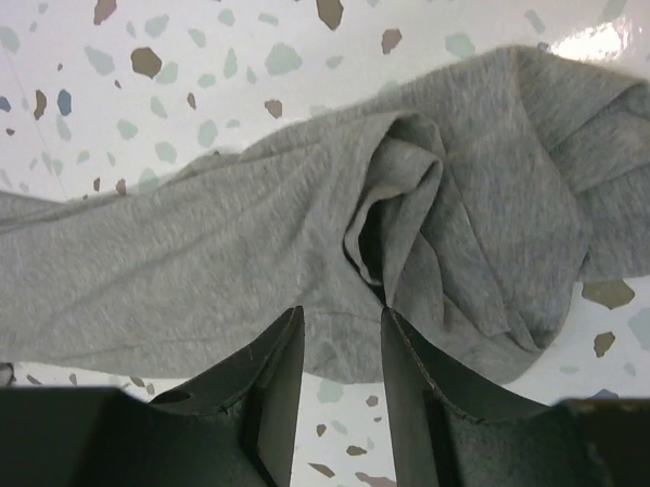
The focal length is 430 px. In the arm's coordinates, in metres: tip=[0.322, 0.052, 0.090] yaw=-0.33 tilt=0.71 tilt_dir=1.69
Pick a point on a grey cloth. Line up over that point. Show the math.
Grey cloth: at (515, 176)
Where the gripper would land: (375, 286)
Gap right in the picture ≈ 0.054 m
Gap up in the picture ≈ 0.047 m
Picture right, in the arm's axes = (cos(yaw), sin(yaw)) = (cos(-0.33), sin(-0.33)) = (0.946, -0.324)
Picture up, in the arm's axes = (-sin(yaw), cos(yaw)) = (0.324, 0.946)
Move = gap right × picture right + gap up × picture up = 0.054 × (0.946, -0.324) + 0.047 × (0.324, 0.946) = (0.066, 0.027) m
New position = tip + move = (0.322, 0.052) + (0.066, 0.027) = (0.388, 0.079) m
Length of the move = √(0.066² + 0.027²) = 0.071 m
Lined up before the move (within 0.02 m)? 0.071 ≥ 0.02, so no
